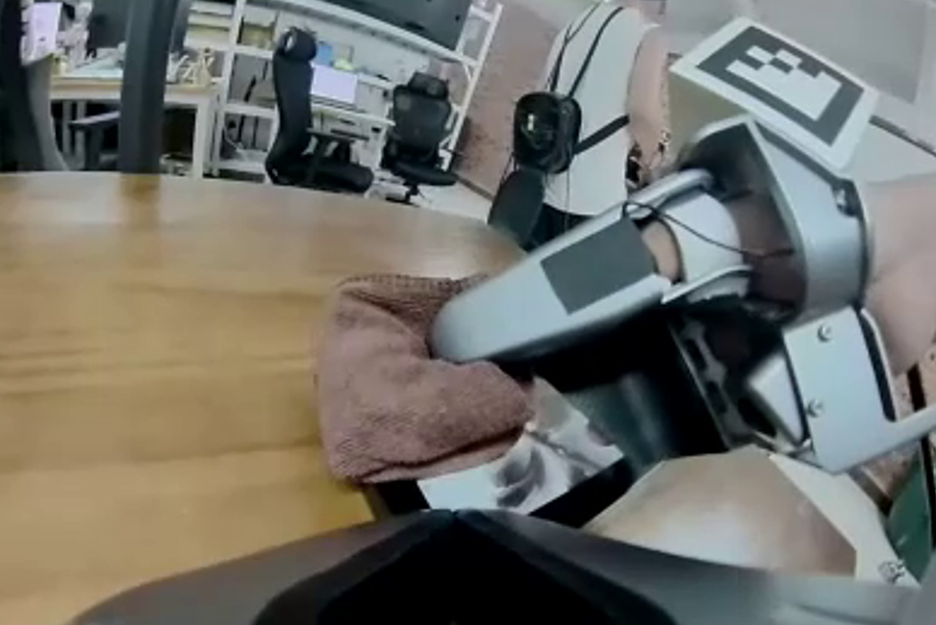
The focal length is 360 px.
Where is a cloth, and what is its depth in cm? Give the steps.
Pixel: (394, 377)
Opposite edges: (403, 276), (434, 462)
Size in the image = √((434 − 403)² + (462 − 276)²) = 189 px
Real size ≈ 6.7 cm
Depth = focal length × real size ÷ size in the image = 360 × 6.7 ÷ 189 = 12.8 cm
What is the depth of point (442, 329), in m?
0.126
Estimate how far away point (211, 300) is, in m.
0.193
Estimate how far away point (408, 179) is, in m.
2.623
